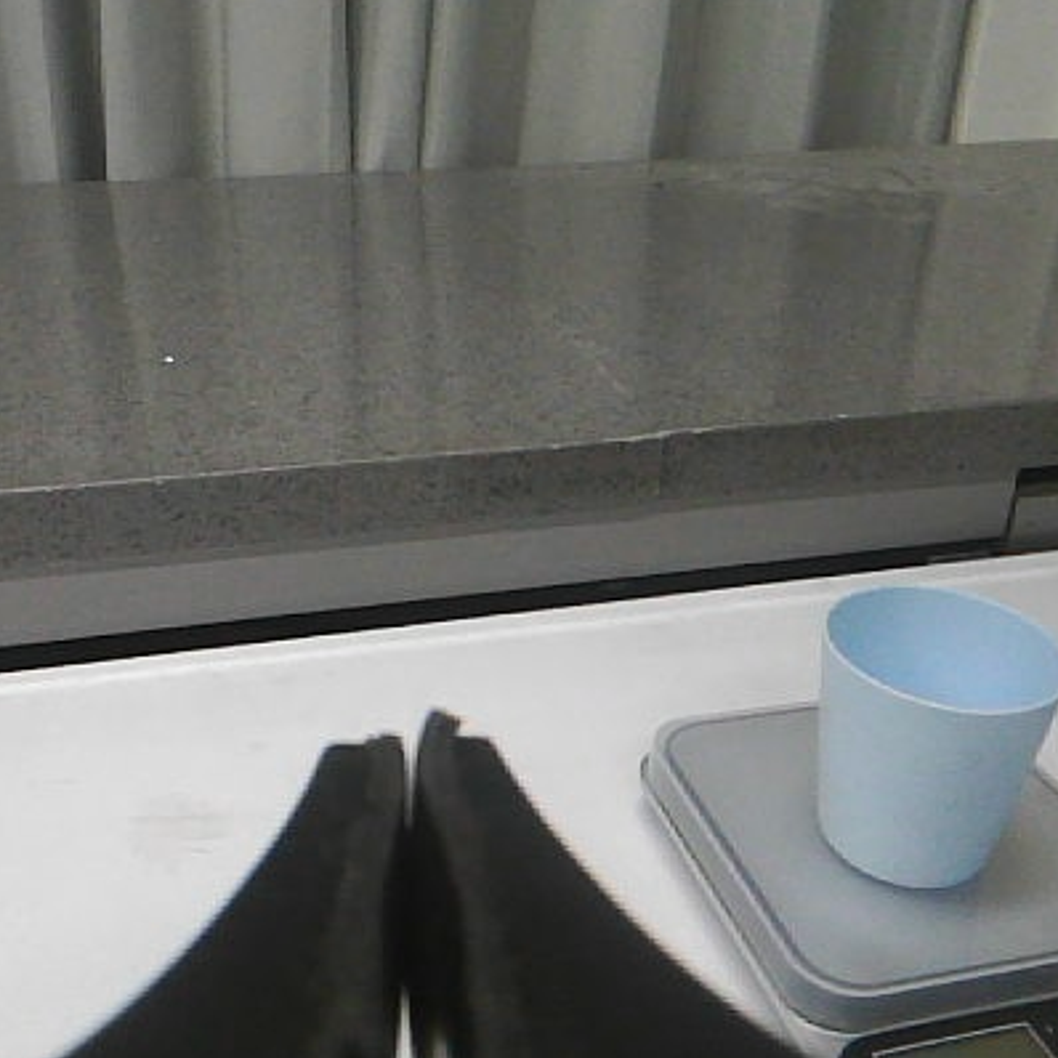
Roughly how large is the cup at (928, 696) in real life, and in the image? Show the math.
True size ≈ 10.1 cm
Edge pixels: (860, 868), (970, 594)
Apparent size = sqrt((970 - 860)^2 + (868 - 594)^2) = 295 px
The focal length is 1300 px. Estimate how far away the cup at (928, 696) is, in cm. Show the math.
Distance = focal length * true size / apparent size = 1300 * 10.1 / 295 = 44.5 cm
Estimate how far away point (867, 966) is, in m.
0.417
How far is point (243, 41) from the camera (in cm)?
112.1
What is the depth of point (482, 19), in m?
1.171
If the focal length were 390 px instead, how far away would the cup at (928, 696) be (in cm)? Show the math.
Distance = focal length * true size / apparent size = 390 * 10.1 / 295 = 13.4 cm
